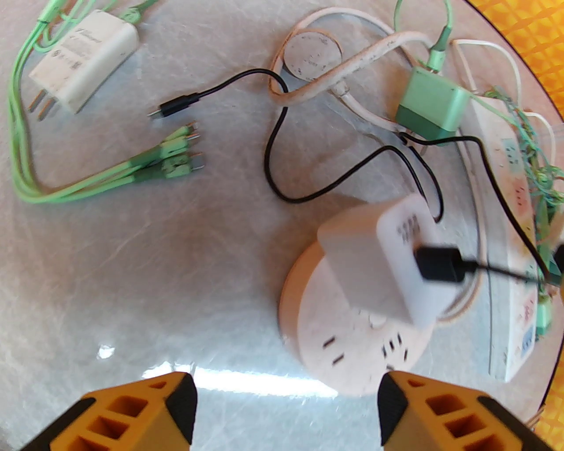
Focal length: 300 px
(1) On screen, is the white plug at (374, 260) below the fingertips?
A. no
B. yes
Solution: A. no
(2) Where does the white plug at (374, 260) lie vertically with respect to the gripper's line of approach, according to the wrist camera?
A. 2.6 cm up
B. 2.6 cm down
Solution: A. 2.6 cm up
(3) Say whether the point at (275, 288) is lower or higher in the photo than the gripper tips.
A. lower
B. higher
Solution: B. higher
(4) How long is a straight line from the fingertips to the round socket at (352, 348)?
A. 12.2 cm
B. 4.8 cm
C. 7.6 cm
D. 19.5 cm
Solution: C. 7.6 cm
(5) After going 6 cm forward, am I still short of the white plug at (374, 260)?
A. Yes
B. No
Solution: B. No
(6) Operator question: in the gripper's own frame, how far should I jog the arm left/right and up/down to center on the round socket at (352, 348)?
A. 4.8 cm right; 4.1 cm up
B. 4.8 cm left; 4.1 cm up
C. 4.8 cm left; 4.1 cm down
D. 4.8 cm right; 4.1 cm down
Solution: D. 4.8 cm right; 4.1 cm down
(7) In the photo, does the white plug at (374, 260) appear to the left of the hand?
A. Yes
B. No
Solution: B. No
